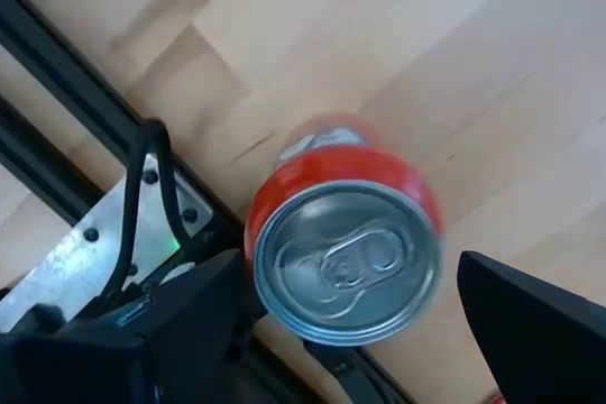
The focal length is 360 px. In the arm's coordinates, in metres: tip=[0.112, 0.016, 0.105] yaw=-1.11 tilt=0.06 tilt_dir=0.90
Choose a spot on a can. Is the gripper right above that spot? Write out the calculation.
Can: at (343, 223)
Going straight down, the gripper lands at: (339, 269)
Error right in the image: about 0.000 m
Error up in the image: about 0.017 m
Image right, in the arm's axes = (cos(yaw), sin(yaw)) = (cos(-1.11), sin(-1.11)) = (0.445, -0.896)
Image up, in the arm's axes = (-sin(yaw), cos(yaw)) = (0.896, 0.445)
Move = error right * image right + error up * image up = 0.000 * (0.445, -0.896) + 0.017 * (0.896, 0.445) = (0.015, 0.008) m
Goal = tip + move = (0.112, 0.016) + (0.015, 0.008) = (0.127, 0.024) m
Distance to move = sqrt(0.015^2 + 0.008^2) = 0.017 m
Lined up (within 0.02 m)? 0.017 < 0.02, so yes
